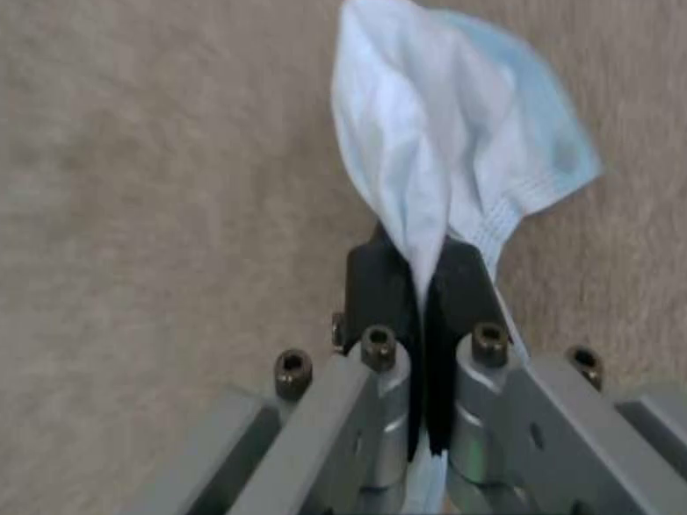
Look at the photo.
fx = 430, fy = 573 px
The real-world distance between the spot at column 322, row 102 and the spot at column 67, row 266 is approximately 91 millimeters.
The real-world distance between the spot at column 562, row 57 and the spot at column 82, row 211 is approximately 162 millimeters.
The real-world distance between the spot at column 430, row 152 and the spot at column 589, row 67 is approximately 67 millimeters.
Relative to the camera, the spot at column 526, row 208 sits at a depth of 127 millimeters.
